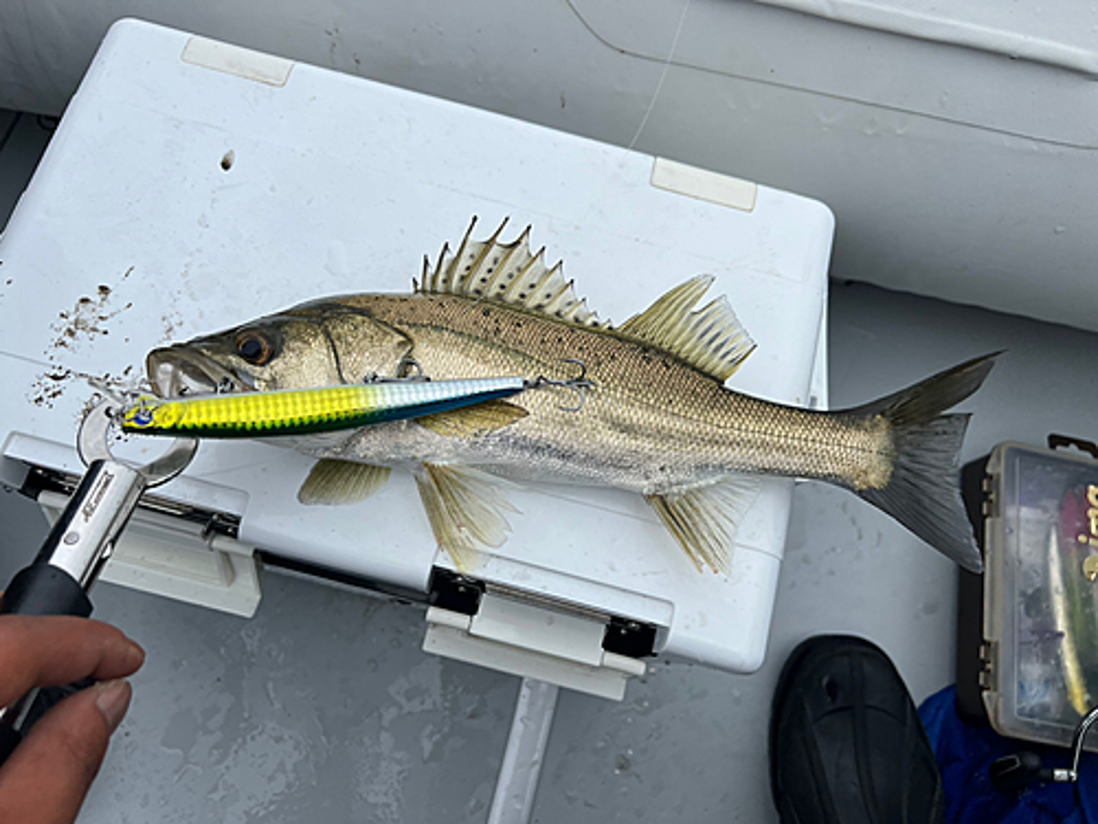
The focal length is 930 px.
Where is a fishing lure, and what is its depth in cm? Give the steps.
Position in the image: (319, 405)
Endpoints: (121, 422), (583, 383)
Apparent span = √((583 - 121)² + (422 - 383)²) = 464 px
True span ≈ 16.6 cm
Depth = focal length × true span / apparent span = 930 × 16.6 / 464 = 33.3 cm
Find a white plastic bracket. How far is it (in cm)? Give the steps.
Position in the image: (178, 561)
Endpoints: (38, 502), (262, 592)
Apparent span = √((262 - 38)² + (592 - 502)²) = 241 px
True span ≈ 12.9 cm
Depth = focal length × true span / apparent span = 930 × 12.9 / 241 = 49.8 cm
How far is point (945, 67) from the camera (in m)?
0.497
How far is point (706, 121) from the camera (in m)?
0.549
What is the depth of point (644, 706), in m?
0.604
